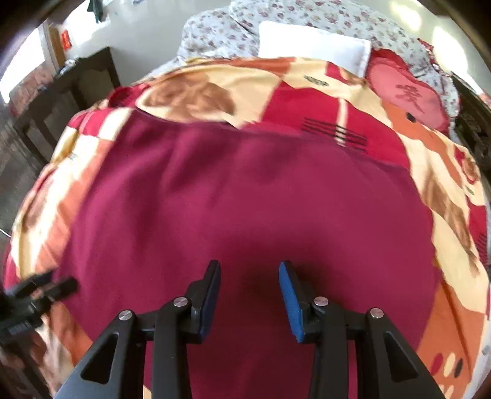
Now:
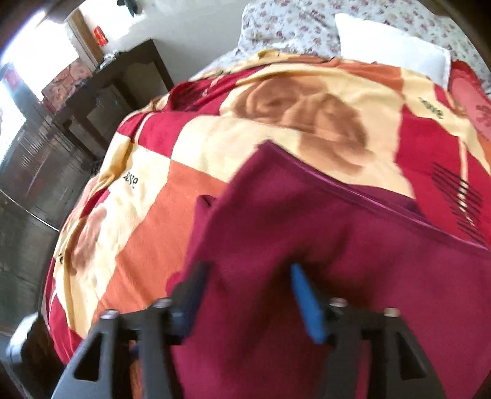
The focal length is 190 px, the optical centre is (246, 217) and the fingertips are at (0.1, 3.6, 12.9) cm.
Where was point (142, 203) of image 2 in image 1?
[78, 170]
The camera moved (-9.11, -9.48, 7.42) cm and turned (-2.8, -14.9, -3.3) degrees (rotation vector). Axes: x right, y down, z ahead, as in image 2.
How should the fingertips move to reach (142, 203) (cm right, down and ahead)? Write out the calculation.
Match in image 1: (78, 170)
Lens distortion: too large to triangulate
Depth by eye ≈ 21.9 cm
Right of the camera ≈ -13.5 cm
Down from the camera ≈ -1.8 cm
Offset = (right, down, depth) − fingertips = (-13.5, -1.8, 21.9) − (0.1, 3.6, 12.9) = (-13.6, -5.4, 9.0) cm
Between the fingers? no
